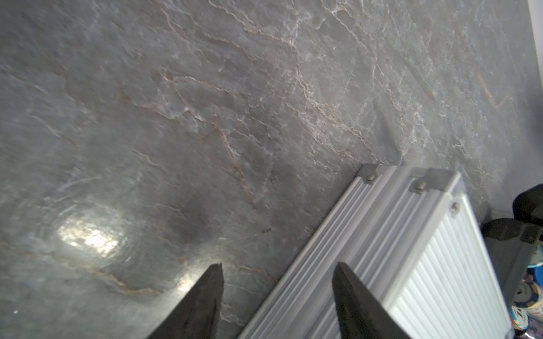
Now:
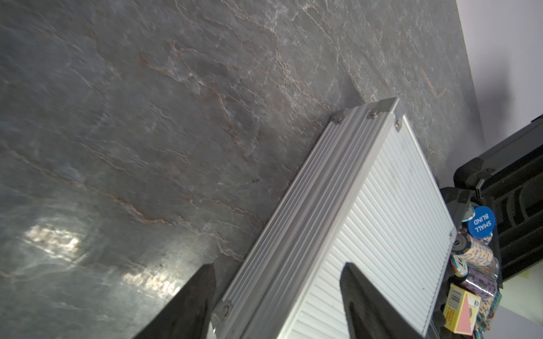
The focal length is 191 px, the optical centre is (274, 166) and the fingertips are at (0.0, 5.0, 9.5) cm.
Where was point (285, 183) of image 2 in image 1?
[303, 230]
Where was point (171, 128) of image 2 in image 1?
[161, 178]
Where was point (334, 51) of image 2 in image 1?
[370, 62]
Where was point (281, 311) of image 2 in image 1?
out of view
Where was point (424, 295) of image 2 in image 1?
out of view
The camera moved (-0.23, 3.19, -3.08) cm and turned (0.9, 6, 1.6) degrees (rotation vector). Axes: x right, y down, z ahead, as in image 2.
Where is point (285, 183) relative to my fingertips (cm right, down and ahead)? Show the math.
Match in image 1: (303, 230)
Lens distortion: small
Without the rotation = (303, 230) rotated by (-0.9, -6, -1.6) degrees = (285, 232)
Shift in y = 232 − 183 = 49 px
Pixels from centre = 232 − 166 = 66 px
Depth = (focal length × move down − pixels from centre × move ahead) ÷ shift = (191 × 3.19 − 66 × (-3.08)) ÷ 49 = (609.29 − (-203.28)) ÷ 49 = 812.57 ÷ 49 = 16.6 cm
Right of the camera ≈ 1.0 cm
Down from the camera ≈ 1.3 cm
Offset = (right, down, depth) − fingertips = (1.0, 1.3, 16.6) − (0.0, 5.0, 9.5) = (1.0, -3.7, 7.1) cm
Would closing now pinch that exact spot? no
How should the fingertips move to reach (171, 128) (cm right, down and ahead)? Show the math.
Match in image 1: (161, 178)
Lens distortion: small
Without the rotation = (161, 178) rotated by (-0.9, -6, -1.6) degrees = (132, 186)
Shift in y = 186 − 128 = 58 px
Pixels from centre = 186 − 166 = 20 px
Depth = (focal length × move down − pixels from centre × move ahead) ÷ shift = (191 × 3.19 − 20 × (-3.08)) ÷ 58 = (609.29 − (-61.6)) ÷ 58 = 670.89 ÷ 58 = 11.6 cm
Right of the camera = (x − centre x) × depth ÷ focal length = (171 − 274) × 11.6 ÷ 191 = -6.3 cm
Down from the camera = (y − centre y) × depth ÷ focal length = (128 − 166) × 11.6 ÷ 191 = -2.3 cm
Offset = (right, down, depth) − fingertips = (-6.3, -2.3, 11.6) − (0.0, 5.0, 9.5) = (-6.3, -7.3, 2.1) cm
Would closing now pinch that exact spot? no
